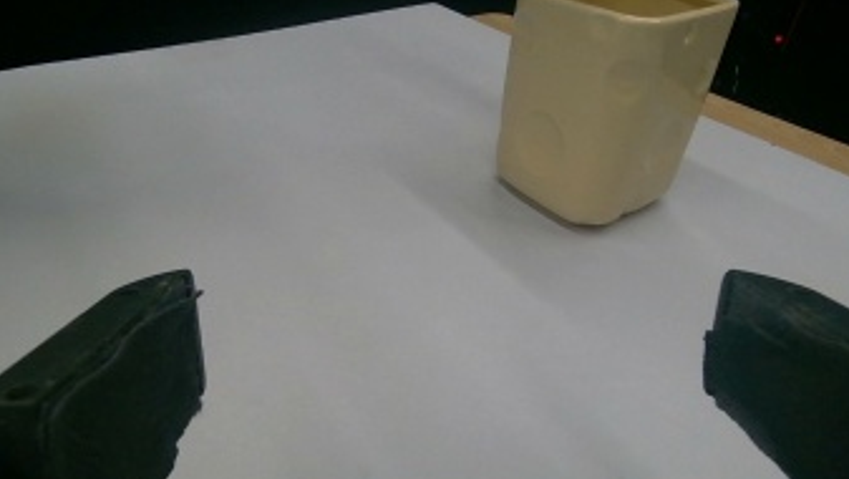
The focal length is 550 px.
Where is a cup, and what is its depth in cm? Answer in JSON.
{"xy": [621, 36], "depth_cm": 22.6}
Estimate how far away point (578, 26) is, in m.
0.24
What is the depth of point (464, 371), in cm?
22.0
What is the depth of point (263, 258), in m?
0.27
